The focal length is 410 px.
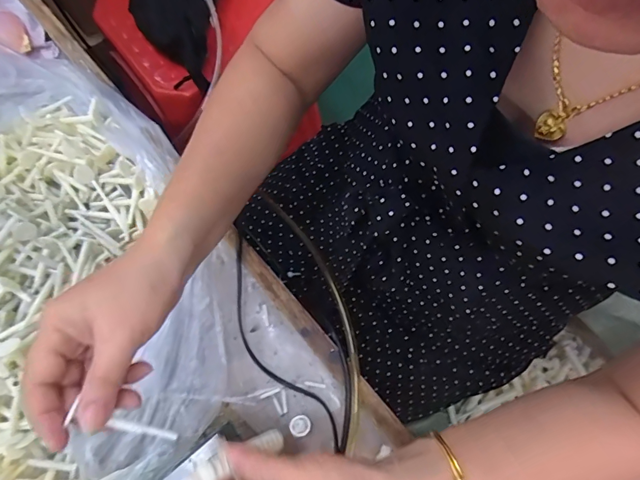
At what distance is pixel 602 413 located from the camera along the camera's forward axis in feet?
0.975

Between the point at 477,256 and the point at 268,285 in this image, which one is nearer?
the point at 477,256

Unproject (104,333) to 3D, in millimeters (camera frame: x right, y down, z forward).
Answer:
(-130, 56, 245)

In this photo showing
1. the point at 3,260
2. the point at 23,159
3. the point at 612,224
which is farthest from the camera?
the point at 23,159

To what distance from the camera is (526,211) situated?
21.0 cm

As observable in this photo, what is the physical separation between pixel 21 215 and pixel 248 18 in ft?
1.753

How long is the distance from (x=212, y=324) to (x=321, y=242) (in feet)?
0.546

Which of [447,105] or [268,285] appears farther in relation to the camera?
[268,285]

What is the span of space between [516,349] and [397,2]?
38.5cm

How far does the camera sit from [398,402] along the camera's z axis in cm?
49.1

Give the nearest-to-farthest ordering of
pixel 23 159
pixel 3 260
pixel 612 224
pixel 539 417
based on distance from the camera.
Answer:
pixel 612 224 < pixel 539 417 < pixel 3 260 < pixel 23 159

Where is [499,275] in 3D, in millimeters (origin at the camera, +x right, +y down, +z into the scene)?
(147, 29, 334)

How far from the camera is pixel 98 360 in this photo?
0.797ft

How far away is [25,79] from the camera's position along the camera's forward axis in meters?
0.446

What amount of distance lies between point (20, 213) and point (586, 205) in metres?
0.460

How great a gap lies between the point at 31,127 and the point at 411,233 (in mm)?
410

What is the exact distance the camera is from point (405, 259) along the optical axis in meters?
0.361

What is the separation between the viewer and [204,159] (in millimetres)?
317

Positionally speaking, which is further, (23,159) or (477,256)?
(23,159)

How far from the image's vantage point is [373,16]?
222 millimetres

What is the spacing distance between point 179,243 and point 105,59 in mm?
839

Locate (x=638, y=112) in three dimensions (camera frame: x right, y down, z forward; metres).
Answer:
(0.151, -0.061, 0.193)

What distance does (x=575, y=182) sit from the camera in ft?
0.682
